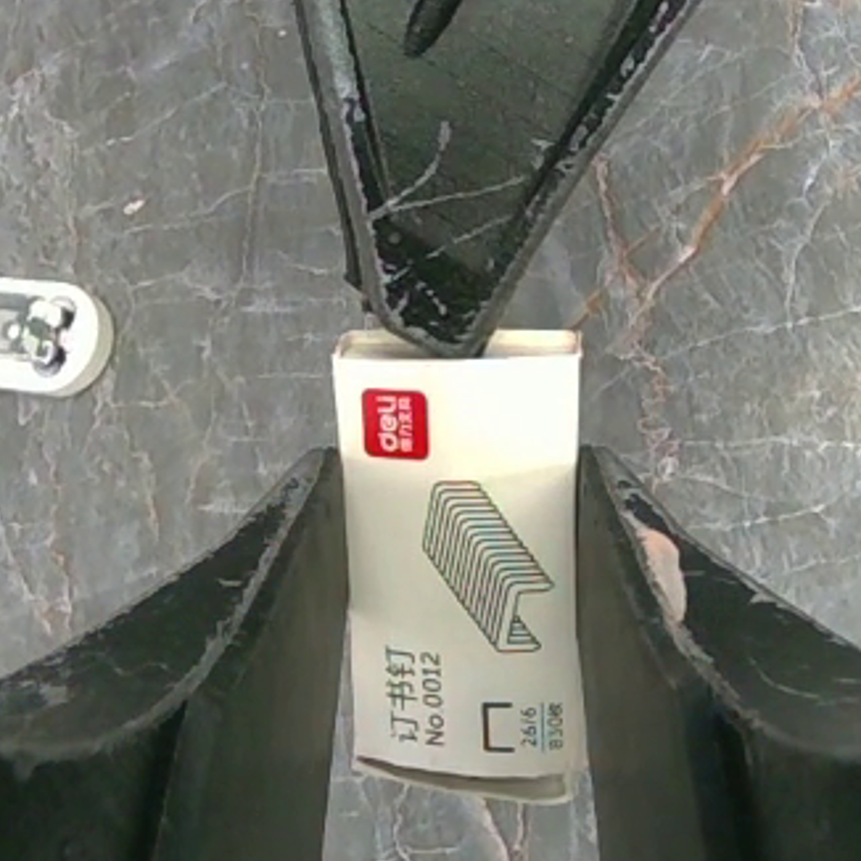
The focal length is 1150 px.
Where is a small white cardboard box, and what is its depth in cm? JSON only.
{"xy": [460, 429], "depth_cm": 13.4}
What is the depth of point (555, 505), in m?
0.137
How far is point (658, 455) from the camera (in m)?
0.236
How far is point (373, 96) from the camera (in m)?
0.130
